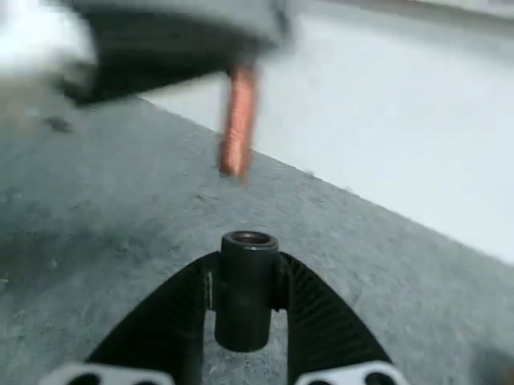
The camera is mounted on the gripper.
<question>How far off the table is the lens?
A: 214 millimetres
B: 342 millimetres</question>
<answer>A</answer>
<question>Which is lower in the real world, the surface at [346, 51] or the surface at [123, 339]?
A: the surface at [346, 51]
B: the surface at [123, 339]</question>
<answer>B</answer>
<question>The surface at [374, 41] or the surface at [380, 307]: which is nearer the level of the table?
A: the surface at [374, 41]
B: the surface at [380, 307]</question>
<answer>B</answer>
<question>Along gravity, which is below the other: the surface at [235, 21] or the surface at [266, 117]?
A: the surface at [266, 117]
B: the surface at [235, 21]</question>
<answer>A</answer>
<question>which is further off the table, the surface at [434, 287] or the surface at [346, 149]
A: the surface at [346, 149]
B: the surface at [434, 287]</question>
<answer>A</answer>
